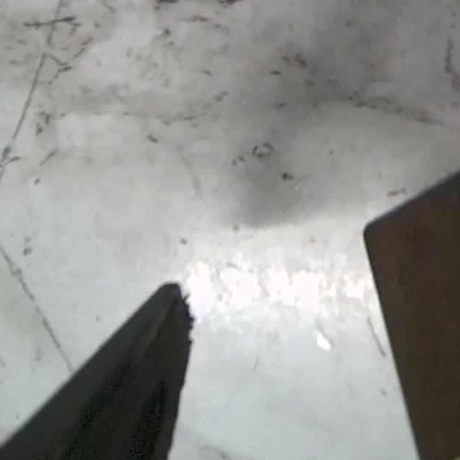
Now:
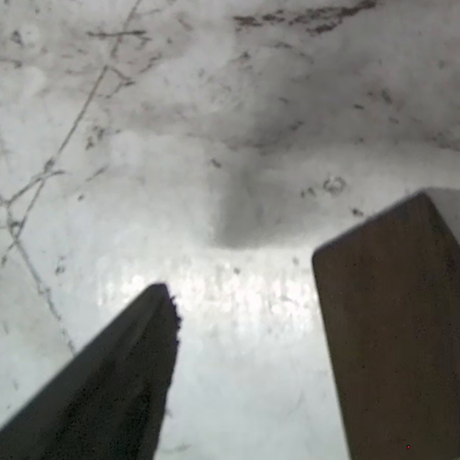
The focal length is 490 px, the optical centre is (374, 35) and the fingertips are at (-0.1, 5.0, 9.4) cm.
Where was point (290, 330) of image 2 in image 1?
[239, 296]
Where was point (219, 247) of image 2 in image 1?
[165, 220]
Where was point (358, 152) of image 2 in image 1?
[281, 117]
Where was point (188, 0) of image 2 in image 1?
out of view
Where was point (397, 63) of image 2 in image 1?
[307, 26]
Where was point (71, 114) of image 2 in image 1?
[19, 102]
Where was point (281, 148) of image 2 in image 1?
[210, 119]
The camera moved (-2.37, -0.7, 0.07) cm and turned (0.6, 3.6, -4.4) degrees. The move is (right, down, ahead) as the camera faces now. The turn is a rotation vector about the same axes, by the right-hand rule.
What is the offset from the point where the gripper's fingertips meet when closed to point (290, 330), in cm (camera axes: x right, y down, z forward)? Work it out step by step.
In image 1: (239, 296)
Lens distortion: small
With the camera's turn undone = (239, 296) rotated by (-0.6, -3.6, 4.4) degrees = (184, 296)
Disparity in x = 184 - 290 = -106 px
Pixels from centre = 184 - 374 = -190 px
Depth = (focal length · move right - pixels from centre · move ahead) / disparity = (490 · (-2.37) - (-190) · 0.07) / (-106) = (-1161.3 - (-13.3)) / (-106) = -1148 / (-106) = 10.8 cm
Right of the camera ≈ -1.9 cm
Down from the camera ≈ 6.1 cm
From the fingertips = (right, down, depth) - fingertips = (-1.9, 6.1, 10.8) - (-0.1, 5.0, 9.4) = (-1.8, 1.1, 1.4) cm
Is that point where the fingertips would close? maybe
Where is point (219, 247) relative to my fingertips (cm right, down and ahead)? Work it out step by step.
In image 1: (165, 220)
Lens distortion: small
With the camera's turn undone = (165, 220) rotated by (-0.6, -3.6, 4.4) degrees = (112, 213)
Disparity in x = 112 - 219 = -107 px
Pixels from centre = 112 - 374 = -262 px
Depth = (focal length · move right - pixels from centre · move ahead) / disparity = (490 · (-2.37) - (-262) · 0.07) / (-107) = (-1161.3 - (-18.34)) / (-107) = -1142.96 / (-107) = 10.7 cm
Right of the camera ≈ -3.4 cm
Down from the camera ≈ 4.3 cm
From the fingertips = (right, down, depth) - fingertips = (-3.4, 4.3, 10.7) - (-0.1, 5.0, 9.4) = (-3.3, -0.7, 1.3) cm
Is that point where the fingertips would close? maybe
